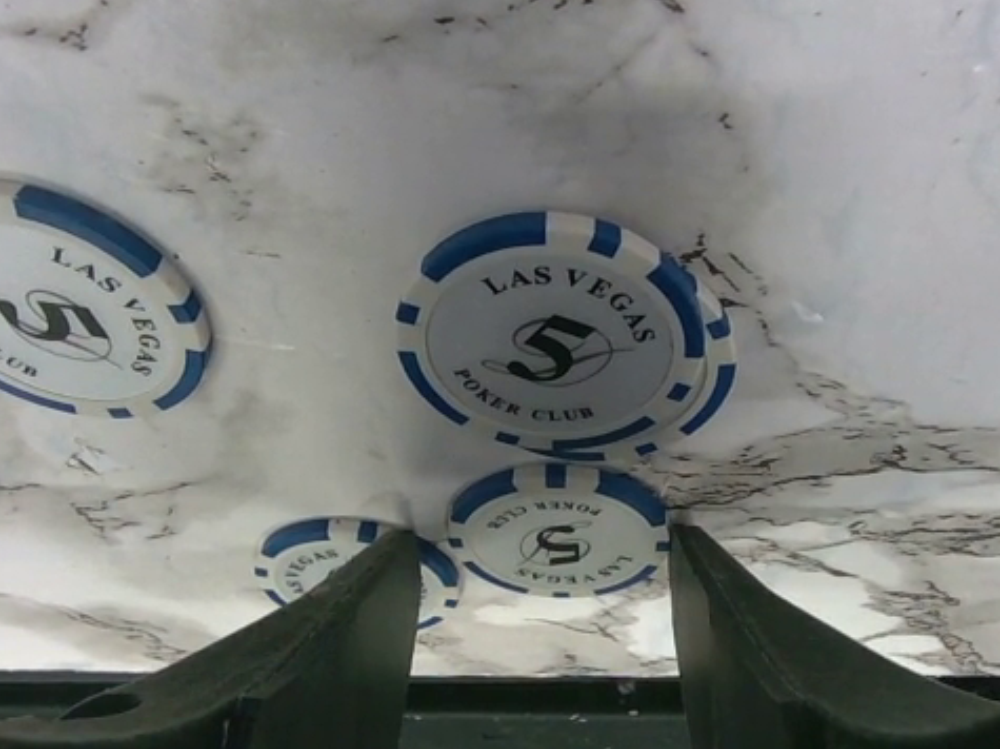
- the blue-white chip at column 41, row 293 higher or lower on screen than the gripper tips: higher
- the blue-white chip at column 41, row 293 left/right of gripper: left
